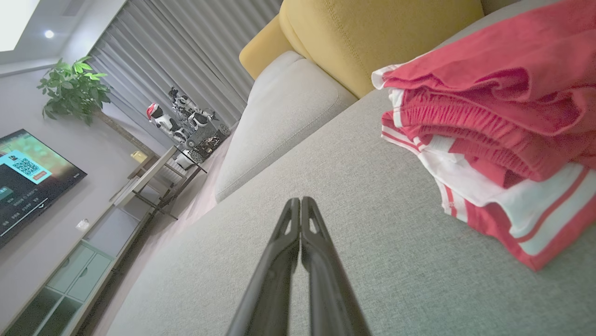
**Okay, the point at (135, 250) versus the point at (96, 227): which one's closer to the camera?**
The point at (96, 227).

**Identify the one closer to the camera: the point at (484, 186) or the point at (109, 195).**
The point at (484, 186).

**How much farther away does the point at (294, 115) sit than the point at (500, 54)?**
0.566 m.

